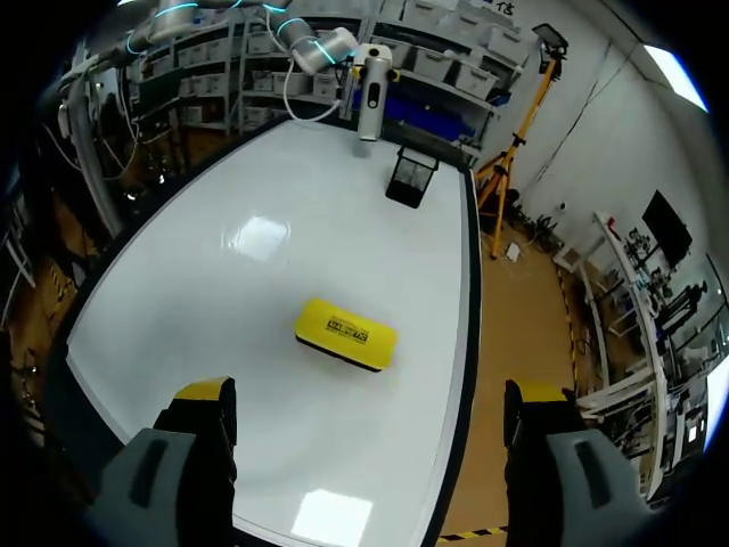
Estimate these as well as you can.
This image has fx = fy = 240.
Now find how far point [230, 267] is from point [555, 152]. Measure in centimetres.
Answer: 276.5 cm
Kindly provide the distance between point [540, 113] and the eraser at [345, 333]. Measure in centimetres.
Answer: 258.3 cm
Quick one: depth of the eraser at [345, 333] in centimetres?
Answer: 25.7 cm
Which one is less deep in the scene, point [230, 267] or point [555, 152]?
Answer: point [230, 267]
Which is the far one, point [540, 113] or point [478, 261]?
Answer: point [540, 113]
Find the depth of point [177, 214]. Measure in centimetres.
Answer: 32.4 cm
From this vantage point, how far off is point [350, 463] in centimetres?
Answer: 19.5 cm
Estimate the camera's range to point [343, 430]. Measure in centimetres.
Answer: 21.6 cm
